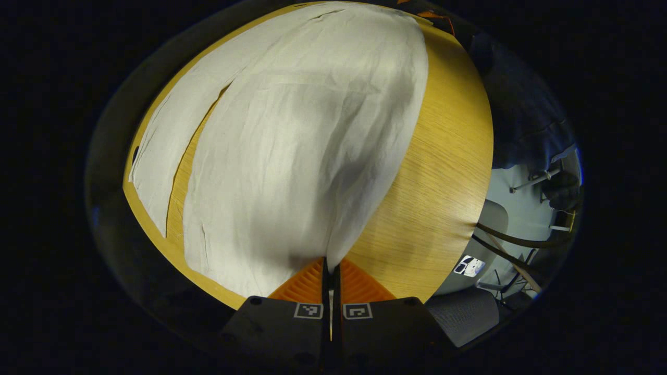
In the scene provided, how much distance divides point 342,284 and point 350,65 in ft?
0.794

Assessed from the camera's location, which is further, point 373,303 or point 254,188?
point 254,188

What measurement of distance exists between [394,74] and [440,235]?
0.212 meters

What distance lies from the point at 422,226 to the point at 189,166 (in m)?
0.294

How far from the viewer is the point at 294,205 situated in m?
0.154

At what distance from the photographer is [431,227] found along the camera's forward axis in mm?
145

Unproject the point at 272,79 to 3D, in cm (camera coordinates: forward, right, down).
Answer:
(14.9, -7.2, -15.3)

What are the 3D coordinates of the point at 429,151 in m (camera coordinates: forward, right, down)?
(0.142, 0.097, -0.045)

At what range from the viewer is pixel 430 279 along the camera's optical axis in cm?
14.7

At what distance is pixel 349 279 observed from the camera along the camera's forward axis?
10.1 centimetres

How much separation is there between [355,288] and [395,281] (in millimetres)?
96

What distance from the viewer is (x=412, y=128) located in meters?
0.138

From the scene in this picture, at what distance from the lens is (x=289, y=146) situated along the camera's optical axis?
15.1 centimetres

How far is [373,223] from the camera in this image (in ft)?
0.494

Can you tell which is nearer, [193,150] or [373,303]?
[373,303]

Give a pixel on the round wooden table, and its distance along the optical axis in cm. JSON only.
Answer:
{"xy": [443, 172], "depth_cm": 14.2}

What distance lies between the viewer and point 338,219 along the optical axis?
14.6cm
